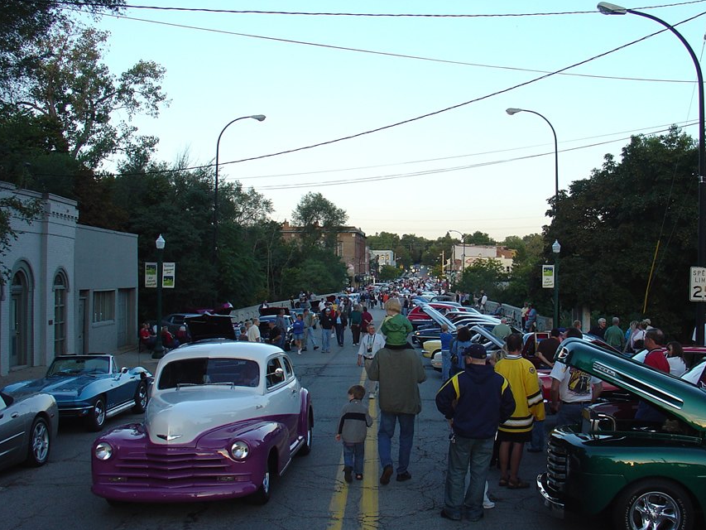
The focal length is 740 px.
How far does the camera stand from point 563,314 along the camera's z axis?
3691 cm

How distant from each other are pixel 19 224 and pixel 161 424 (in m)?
16.4

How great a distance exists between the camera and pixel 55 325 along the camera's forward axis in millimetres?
24690

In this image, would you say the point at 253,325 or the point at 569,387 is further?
the point at 253,325

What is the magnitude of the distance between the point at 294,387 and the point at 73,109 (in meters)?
40.0

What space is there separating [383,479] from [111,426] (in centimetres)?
682

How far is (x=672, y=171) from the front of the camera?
97.6ft

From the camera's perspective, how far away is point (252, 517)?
7.33 m

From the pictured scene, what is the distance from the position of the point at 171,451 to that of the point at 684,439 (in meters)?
4.72

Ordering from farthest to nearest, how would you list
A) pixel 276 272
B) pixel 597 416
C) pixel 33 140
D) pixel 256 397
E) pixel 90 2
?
pixel 276 272 → pixel 33 140 → pixel 90 2 → pixel 256 397 → pixel 597 416

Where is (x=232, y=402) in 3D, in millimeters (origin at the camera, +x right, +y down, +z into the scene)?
(-1363, 1548, 8396)

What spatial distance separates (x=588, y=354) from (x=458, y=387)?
1.27 meters

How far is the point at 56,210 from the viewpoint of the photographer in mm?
23897

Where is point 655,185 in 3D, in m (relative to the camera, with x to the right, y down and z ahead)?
(12.74, -3.36, 30.53)

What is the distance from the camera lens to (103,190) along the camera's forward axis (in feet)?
116

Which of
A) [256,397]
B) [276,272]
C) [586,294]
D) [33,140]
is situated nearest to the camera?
[256,397]

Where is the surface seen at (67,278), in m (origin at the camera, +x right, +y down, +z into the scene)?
(-9.60, 0.46, 25.19)

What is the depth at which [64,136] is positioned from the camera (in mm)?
43651

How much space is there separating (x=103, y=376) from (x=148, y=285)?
43.0ft

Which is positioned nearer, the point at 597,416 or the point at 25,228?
the point at 597,416

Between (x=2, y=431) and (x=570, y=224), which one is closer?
(x=2, y=431)

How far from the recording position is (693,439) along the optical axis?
623cm

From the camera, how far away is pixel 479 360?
7.17 m
